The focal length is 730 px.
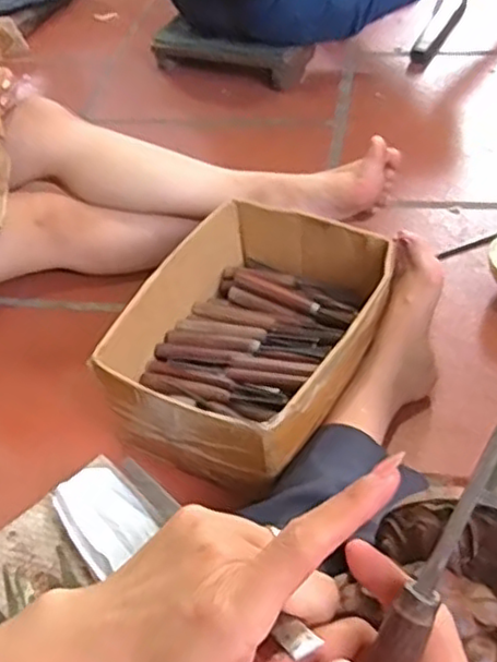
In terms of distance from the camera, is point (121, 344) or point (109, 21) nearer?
point (121, 344)

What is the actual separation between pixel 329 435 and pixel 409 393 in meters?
0.142

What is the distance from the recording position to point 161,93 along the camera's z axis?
146.6cm

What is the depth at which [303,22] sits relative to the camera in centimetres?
130.5

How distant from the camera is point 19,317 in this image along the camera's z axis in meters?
1.034

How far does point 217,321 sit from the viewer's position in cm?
91.4

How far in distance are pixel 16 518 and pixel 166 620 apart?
0.596m

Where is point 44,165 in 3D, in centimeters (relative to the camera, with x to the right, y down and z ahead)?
(-28.9, -23.4, 102.8)

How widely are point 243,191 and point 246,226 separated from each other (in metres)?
0.064

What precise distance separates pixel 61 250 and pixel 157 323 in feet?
0.802

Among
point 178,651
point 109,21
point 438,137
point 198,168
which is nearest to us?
point 178,651

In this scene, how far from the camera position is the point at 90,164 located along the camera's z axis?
39.71 inches

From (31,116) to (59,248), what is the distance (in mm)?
184

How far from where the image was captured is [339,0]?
1.289 m

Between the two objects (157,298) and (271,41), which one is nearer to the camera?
(157,298)

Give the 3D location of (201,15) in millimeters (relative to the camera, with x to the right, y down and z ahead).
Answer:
(-87, -578, 1356)

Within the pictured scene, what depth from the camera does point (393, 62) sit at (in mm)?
1416

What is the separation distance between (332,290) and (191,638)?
0.692 meters

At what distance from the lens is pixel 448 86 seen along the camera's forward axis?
1.366 metres

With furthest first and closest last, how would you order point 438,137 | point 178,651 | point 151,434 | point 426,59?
point 426,59 > point 438,137 > point 151,434 > point 178,651

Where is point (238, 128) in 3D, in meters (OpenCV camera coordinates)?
(-0.019, -0.375, 1.360)

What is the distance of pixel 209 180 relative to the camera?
1.005m

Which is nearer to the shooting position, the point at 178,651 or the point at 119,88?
the point at 178,651
